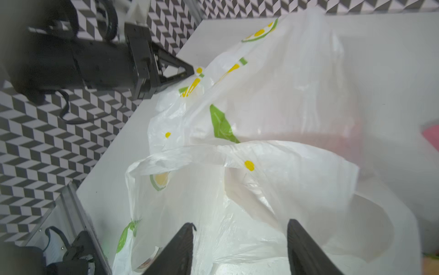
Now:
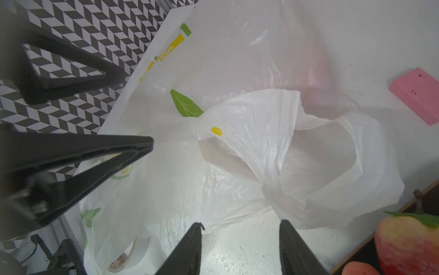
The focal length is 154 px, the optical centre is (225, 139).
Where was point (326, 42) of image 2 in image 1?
[361, 80]
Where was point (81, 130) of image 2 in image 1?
[104, 124]
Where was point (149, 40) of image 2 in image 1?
[178, 46]
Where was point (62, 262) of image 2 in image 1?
[80, 254]
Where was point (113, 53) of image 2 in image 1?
hidden
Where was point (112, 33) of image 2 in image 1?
hidden
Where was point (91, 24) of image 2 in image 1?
hidden
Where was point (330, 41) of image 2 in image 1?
[365, 80]
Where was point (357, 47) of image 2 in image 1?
[391, 90]
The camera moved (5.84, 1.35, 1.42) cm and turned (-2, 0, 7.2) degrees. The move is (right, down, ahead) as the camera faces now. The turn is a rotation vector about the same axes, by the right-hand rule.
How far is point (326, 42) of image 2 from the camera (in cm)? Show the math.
Match in image 1: (361, 80)
Lens distortion: small, but non-square pixels can throw off triangulation
Depth ≈ 25.2 cm
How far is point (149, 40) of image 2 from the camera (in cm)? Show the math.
Match in image 1: (178, 46)
Lens distortion: small, but non-square pixels can throw off triangulation
Depth ≈ 61.4 cm
